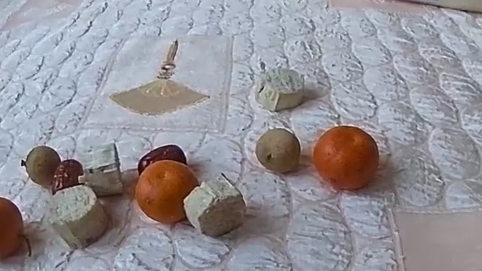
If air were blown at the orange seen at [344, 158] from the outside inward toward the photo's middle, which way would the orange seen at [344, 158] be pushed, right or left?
Left
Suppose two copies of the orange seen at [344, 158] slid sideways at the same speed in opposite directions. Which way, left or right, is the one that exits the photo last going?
Left
